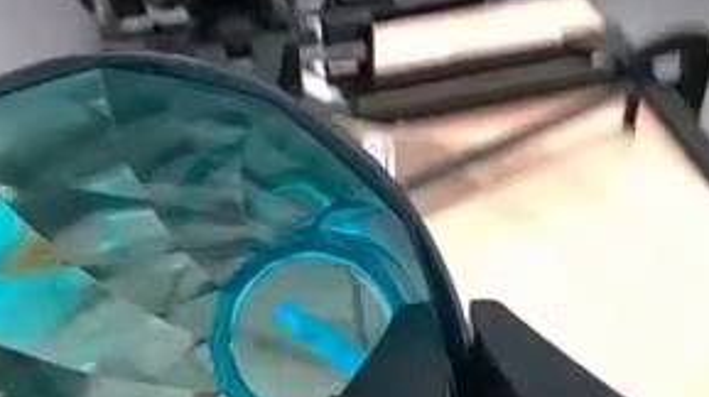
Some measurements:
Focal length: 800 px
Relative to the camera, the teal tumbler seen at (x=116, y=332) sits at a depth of 136 mm.
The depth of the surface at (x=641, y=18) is 2414 mm.
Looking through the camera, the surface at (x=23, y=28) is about 2649 mm away.
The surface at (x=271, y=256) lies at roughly 133 mm from the camera.
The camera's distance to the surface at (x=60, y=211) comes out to 133 mm.
